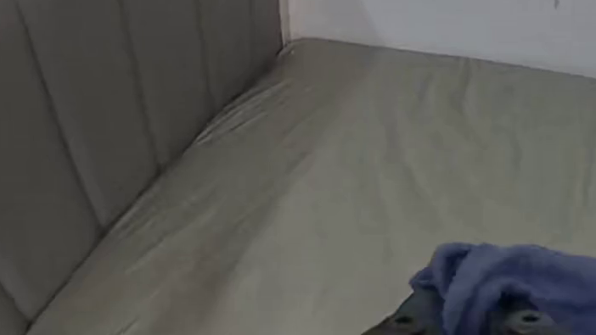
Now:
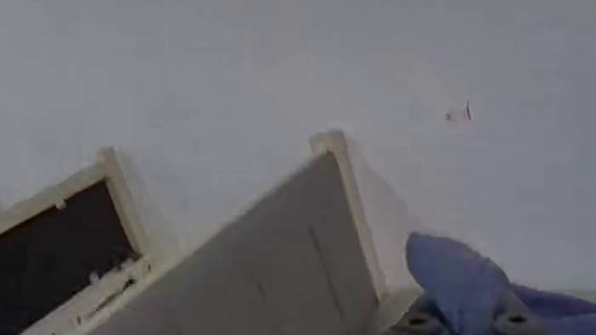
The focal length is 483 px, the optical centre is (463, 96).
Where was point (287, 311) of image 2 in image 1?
[209, 15]
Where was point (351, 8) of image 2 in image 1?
out of view
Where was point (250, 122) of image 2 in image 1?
out of view
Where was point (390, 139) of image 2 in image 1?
out of view
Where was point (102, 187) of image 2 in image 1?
out of view
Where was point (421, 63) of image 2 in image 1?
out of view
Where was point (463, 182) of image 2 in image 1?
out of view
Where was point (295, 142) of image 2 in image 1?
out of view
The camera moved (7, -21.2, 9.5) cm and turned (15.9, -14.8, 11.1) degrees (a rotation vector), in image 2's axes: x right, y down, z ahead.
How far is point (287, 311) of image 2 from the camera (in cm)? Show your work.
Same point in image 1: (209, 15)
Lens distortion: too large to triangulate
Depth by eye ≈ 71.3 cm
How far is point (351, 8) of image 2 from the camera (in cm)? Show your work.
Same point in image 1: out of view, so can't triangulate
Depth by eye ≈ 88.9 cm
